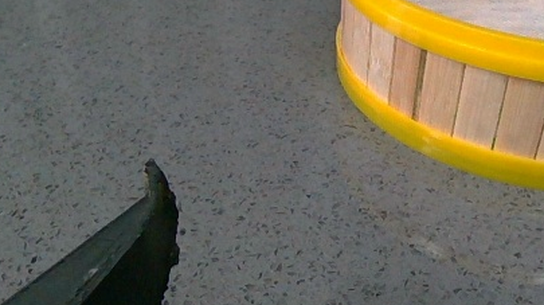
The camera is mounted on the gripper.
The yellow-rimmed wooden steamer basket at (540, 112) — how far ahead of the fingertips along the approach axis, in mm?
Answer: 101 millimetres in the pointing direction.
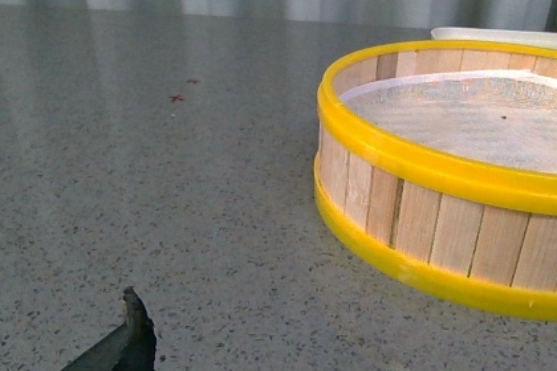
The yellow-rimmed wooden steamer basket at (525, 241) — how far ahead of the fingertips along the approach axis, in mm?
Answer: 100 millimetres in the pointing direction.
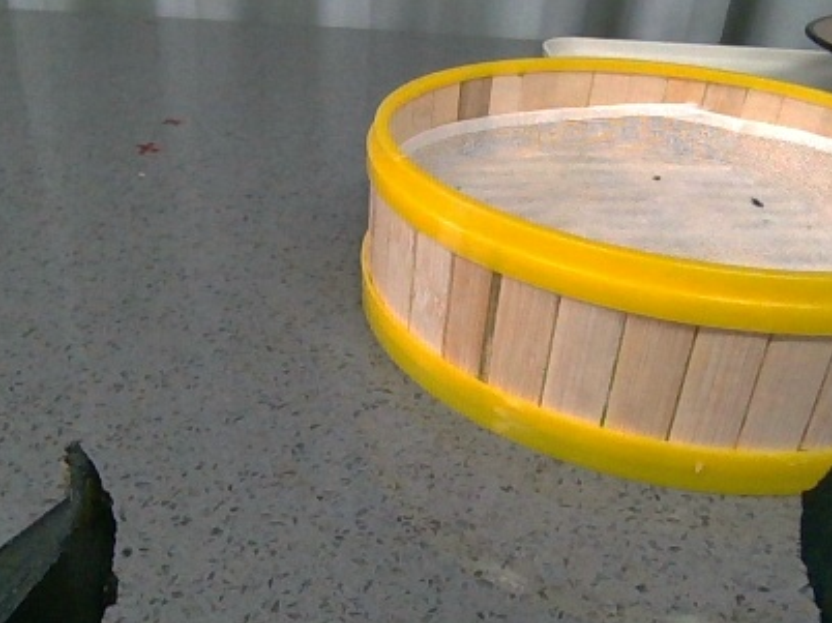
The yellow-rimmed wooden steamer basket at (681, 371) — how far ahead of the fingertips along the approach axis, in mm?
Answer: 102 millimetres in the pointing direction.
